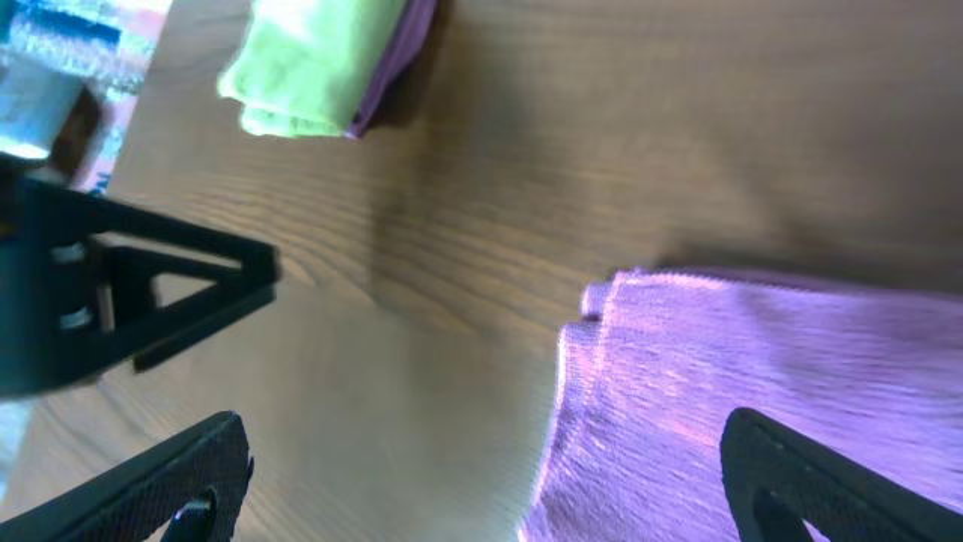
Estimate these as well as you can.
Depth-wise, along the approach, the purple cloth at (697,344) lies in front of the fingers by 87mm.
To be in line with the purple cloth at (697,344), the fingertips should slide 84mm right.
